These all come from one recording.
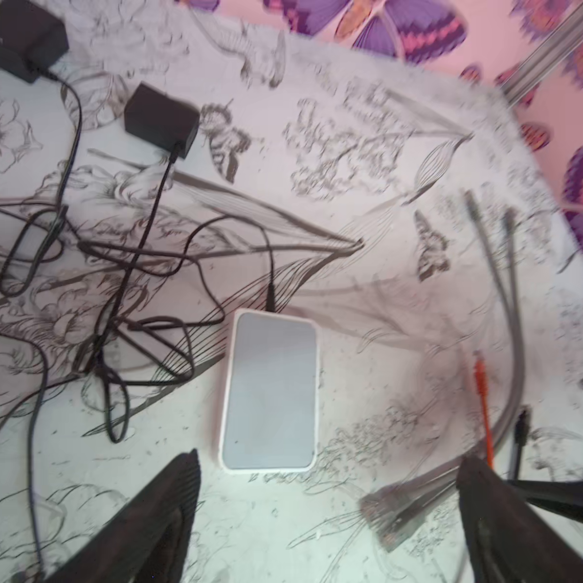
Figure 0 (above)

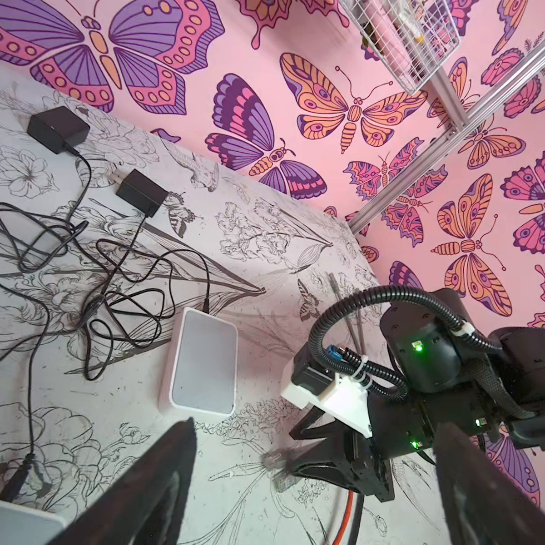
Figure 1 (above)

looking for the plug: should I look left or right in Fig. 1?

left

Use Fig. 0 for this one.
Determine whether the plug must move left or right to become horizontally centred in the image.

right

